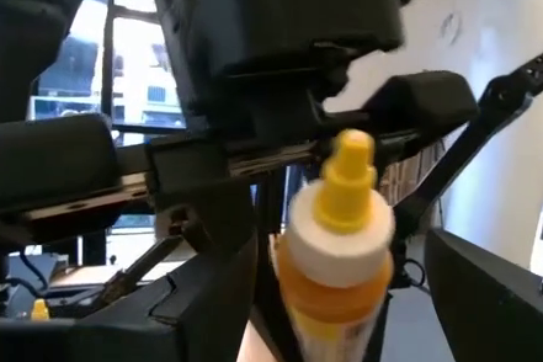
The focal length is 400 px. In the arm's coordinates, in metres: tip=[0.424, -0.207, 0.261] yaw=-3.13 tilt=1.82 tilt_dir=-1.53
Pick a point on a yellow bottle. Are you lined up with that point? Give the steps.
Yellow bottle: pixel (333, 259)
Where the gripper would land if lowered straight down: (339, 244)
Gap right in the image ~ -0.002 m
Gap up in the image ~ -0.014 m
Image right, in the arm's axes = (cos(yaw), sin(yaw)) = (cos(-3.13), sin(-3.13)) = (-1.000, -0.012)
Image up, in the arm's axes = (-sin(yaw), cos(yaw)) = (0.012, -1.000)
Move = gap right * image right + gap up * image up = -0.002 * (-1.000, -0.012) + (-0.014) * (0.012, -1.000) = (0.002, 0.014) m
New position = tip + move = (0.424, -0.207) + (0.002, 0.014) = (0.426, -0.193) m
Length of the move = sqrt(0.002**2 + 0.014**2) = 0.014 m
Lined up (within 0.02 m)? 0.014 < 0.02, so yes
